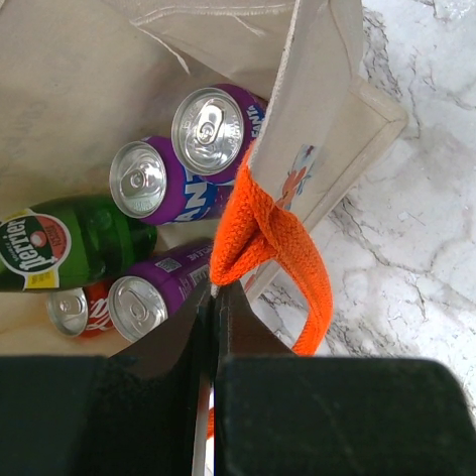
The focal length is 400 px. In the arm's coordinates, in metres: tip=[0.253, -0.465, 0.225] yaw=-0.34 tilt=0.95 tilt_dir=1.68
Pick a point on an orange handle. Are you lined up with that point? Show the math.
Orange handle: at (264, 235)
Spot straight below the gripper: (358, 249)
Error right in the image ≈ 0.027 m, ignoring height (the point only appears left of the landing spot because of the viewpoint)
Error up in the image ≈ 0.021 m
Image right, in the arm's axes = (cos(yaw), sin(yaw)) = (cos(-0.34), sin(-0.34)) = (0.943, -0.333)
Image up, in the arm's axes = (-sin(yaw), cos(yaw)) = (0.333, 0.943)
Move = error right × image right + error up × image up = 0.027 × (0.943, -0.333) + 0.021 × (0.333, 0.943) = (0.032, 0.011) m
Goal = tip + move = (0.253, -0.465) + (0.032, 0.011) = (0.285, -0.454) m
Distance to move = √(0.032² + 0.011²) = 0.034 m
Lined up (within 0.02 m)? 0.034 ≥ 0.02, so no
